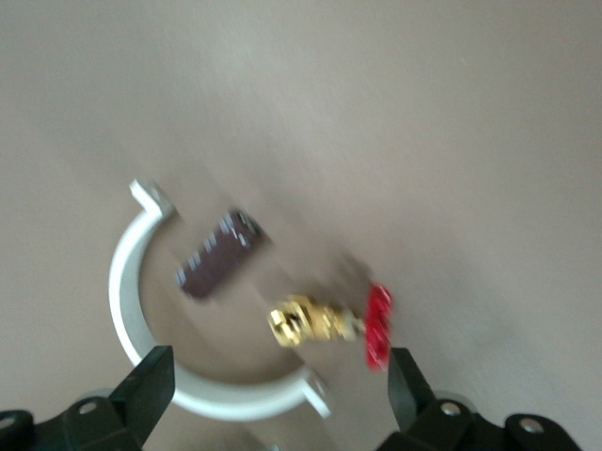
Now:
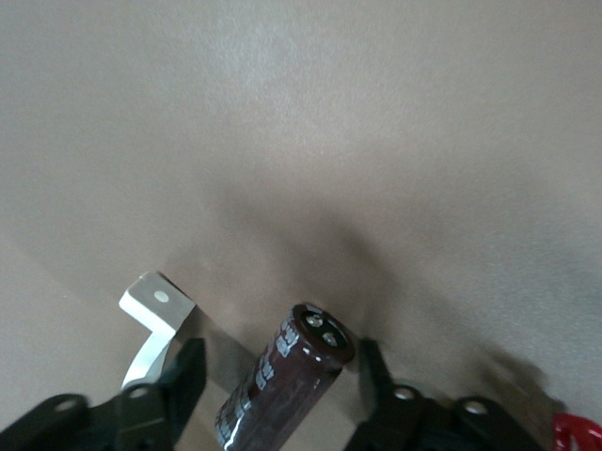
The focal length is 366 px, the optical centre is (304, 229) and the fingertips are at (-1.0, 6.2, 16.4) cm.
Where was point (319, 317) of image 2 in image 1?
[247, 219]
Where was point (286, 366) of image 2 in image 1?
[224, 239]
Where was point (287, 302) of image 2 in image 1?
[230, 206]
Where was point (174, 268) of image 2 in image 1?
[163, 179]
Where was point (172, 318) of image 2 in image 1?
[160, 205]
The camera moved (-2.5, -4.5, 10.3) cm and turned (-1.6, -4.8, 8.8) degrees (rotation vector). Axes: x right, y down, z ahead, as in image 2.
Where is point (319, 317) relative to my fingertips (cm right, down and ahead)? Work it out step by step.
Match in image 1: (247, 219)
Lens distortion: small
With the camera's turn undone = (247, 219) rotated by (1.6, 4.8, -8.8) degrees = (276, 215)
Shift in y = 215 − 317 = -102 px
Pixels from centre = 215 − 229 = -14 px
Depth = (focal length × move down − pixels from centre × move ahead) / shift = (366 × (-4.5) − (-14) × 10.3) / (-102) = (-1647 − (-144.2)) / (-102) = -1502.8 / (-102) = 14.7 cm
Right of the camera = (x − centre x) × depth / focal length = (319 − 304) × 14.7 / 366 = 0.6 cm
Down from the camera = (y − centre y) × depth / focal length = (317 − 229) × 14.7 / 366 = 3.5 cm
Offset = (right, down, depth) − fingertips = (0.6, 3.5, 14.7) − (-1.0, 6.2, 16.4) = (1.6, -2.7, -1.7) cm
Is that point where the fingertips would close? no
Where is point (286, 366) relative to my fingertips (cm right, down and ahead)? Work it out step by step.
Match in image 1: (224, 239)
Lens distortion: small
With the camera's turn undone = (224, 239) rotated by (1.6, 4.8, -8.8) degrees = (257, 238)
Shift in y = 238 − 366 = -128 px
Pixels from centre = 238 − 229 = 9 px
Depth = (focal length × move down − pixels from centre × move ahead) / shift = (366 × (-4.5) − 9 × 10.3) / (-128) = (-1647 − 92.7) / (-128) = -1739.7 / (-128) = 13.6 cm
Right of the camera = (x − centre x) × depth / focal length = (286 − 304) × 13.6 / 366 = -0.7 cm
Down from the camera = (y − centre y) × depth / focal length = (366 − 229) × 13.6 / 366 = 5.1 cm
Offset = (right, down, depth) − fingertips = (-0.7, 5.1, 13.6) − (-1.0, 6.2, 16.4) = (0.3, -1.1, -2.8) cm
Is that point where the fingertips would close? maybe
